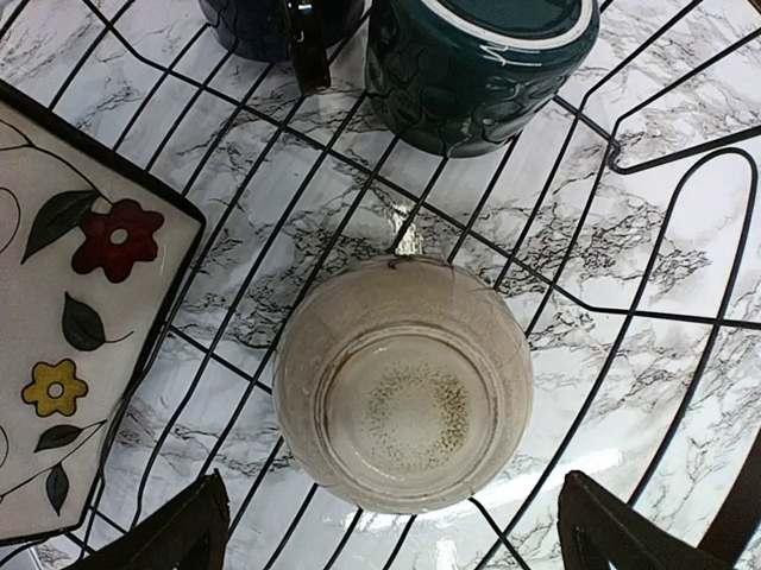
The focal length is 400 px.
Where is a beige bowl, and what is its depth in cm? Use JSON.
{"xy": [402, 374], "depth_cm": 12.4}
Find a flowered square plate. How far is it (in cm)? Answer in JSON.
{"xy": [99, 240], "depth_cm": 13.8}
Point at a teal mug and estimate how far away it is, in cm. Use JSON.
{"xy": [460, 71], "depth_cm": 11.6}
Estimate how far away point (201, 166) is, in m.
0.187
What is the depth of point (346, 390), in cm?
12.2
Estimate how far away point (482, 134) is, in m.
0.158
